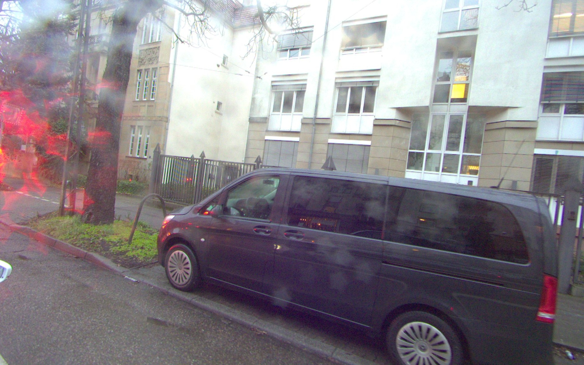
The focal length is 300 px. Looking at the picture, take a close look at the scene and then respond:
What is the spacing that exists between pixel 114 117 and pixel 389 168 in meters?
10.8

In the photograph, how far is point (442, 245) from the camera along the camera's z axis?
9.06 feet

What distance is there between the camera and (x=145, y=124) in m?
21.5

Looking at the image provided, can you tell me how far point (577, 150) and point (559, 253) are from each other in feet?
37.8

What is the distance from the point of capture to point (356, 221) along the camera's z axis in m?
3.11

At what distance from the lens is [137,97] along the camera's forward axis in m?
22.4

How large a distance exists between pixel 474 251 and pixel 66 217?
26.8 feet

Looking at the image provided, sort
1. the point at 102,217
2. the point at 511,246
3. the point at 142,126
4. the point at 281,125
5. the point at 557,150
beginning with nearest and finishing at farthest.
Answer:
1. the point at 511,246
2. the point at 102,217
3. the point at 557,150
4. the point at 281,125
5. the point at 142,126

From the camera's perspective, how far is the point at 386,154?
13641 mm

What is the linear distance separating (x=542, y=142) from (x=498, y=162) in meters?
1.48

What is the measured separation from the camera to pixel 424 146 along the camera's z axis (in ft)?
46.9

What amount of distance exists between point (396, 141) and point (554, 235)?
11.7 metres

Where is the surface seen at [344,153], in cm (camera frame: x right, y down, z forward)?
(248, -176, 1462)

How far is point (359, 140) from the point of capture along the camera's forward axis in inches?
561

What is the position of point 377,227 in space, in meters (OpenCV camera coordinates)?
(0.86, 0.36, 3.07)

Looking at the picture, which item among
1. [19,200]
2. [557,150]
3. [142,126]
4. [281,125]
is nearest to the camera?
[19,200]

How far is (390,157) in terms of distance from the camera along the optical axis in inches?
533

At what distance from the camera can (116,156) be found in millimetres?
6862

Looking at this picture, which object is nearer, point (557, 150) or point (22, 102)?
point (557, 150)

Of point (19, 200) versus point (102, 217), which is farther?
point (19, 200)

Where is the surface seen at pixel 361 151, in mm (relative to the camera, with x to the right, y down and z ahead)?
(3245, -1815, 14232)

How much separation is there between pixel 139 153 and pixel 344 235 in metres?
22.2

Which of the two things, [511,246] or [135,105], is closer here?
[511,246]
